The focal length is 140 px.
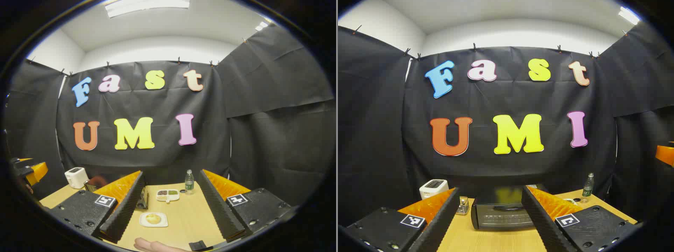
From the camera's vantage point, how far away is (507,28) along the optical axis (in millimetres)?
1215

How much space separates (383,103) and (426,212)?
3.199 ft

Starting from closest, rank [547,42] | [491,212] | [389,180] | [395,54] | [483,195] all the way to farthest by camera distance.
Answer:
1. [491,212]
2. [483,195]
3. [389,180]
4. [395,54]
5. [547,42]

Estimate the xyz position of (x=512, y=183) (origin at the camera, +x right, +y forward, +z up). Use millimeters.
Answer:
(50, 791, -411)

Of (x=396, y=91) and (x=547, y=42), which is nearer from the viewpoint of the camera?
(x=396, y=91)

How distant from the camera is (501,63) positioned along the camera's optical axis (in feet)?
3.312

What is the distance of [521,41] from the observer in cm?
114.1

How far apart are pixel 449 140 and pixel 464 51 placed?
0.906 metres

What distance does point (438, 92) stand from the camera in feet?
3.017

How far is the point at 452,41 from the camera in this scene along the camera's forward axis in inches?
45.87

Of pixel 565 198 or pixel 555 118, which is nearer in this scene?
pixel 565 198

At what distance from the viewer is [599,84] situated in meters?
0.959

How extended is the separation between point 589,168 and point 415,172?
1336 millimetres

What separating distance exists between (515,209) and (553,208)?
39.1 cm

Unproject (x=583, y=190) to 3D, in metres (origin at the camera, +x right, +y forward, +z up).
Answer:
(0.440, 0.575, -0.388)

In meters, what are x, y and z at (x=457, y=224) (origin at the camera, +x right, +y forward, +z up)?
(-0.207, 0.433, -0.517)

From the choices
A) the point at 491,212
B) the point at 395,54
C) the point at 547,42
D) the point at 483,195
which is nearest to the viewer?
the point at 491,212

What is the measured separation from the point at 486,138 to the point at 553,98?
1.991ft

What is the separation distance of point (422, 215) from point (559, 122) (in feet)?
3.154

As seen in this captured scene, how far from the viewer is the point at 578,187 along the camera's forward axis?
2.731ft

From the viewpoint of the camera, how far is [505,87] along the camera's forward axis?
96.9 centimetres

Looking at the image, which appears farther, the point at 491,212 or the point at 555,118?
the point at 555,118

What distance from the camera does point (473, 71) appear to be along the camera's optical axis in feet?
3.211
